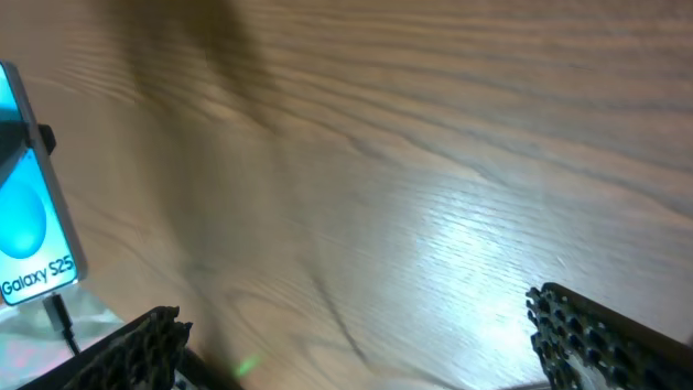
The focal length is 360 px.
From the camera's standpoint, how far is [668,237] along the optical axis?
172mm

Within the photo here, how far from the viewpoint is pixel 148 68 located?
1.242ft

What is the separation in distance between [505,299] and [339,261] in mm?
131

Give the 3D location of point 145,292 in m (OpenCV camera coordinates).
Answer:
(-0.328, 0.160, 0.578)

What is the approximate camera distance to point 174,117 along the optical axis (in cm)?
37.8

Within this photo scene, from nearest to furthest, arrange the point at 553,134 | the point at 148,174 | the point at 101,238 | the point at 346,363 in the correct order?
the point at 553,134 < the point at 346,363 < the point at 148,174 < the point at 101,238

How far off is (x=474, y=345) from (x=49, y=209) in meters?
0.291

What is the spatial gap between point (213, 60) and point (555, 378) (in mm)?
330

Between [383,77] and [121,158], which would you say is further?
[121,158]

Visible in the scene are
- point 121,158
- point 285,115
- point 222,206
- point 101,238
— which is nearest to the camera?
point 285,115

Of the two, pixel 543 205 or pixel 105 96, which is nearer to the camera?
pixel 543 205

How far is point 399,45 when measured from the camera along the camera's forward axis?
217 millimetres

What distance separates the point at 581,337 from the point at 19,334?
1.101 metres

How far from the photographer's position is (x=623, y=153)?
0.563ft

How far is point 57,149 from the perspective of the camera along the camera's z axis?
2.012 ft

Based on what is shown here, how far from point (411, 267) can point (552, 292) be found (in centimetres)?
18.0

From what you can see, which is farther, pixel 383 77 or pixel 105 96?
pixel 105 96

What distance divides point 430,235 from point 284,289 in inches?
7.03

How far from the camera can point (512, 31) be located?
182 millimetres

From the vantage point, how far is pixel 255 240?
14.31 inches

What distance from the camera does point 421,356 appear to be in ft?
0.936

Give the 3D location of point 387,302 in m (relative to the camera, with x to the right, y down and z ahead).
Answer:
(0.033, 0.086, 0.288)

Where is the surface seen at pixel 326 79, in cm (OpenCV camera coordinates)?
(-1.4, -8.2, 25.5)
